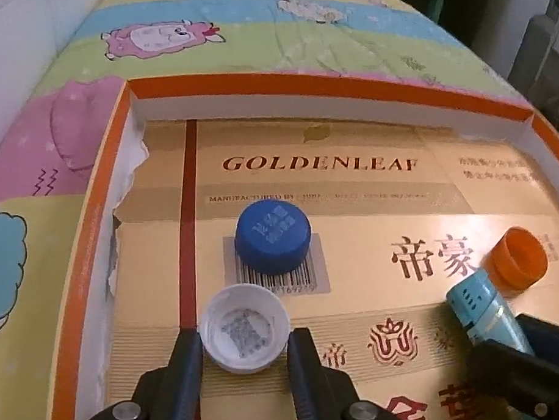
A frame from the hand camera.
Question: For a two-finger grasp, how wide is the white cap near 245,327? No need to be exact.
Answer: A gripper closing on the white cap near 245,327 needs an opening of about 3 cm.

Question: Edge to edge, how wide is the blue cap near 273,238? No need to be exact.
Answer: The blue cap near 273,238 is roughly 3 cm across.

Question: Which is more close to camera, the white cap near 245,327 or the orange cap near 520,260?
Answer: Comparing the white cap near 245,327 with the orange cap near 520,260, the nearer to the camera is the white cap.

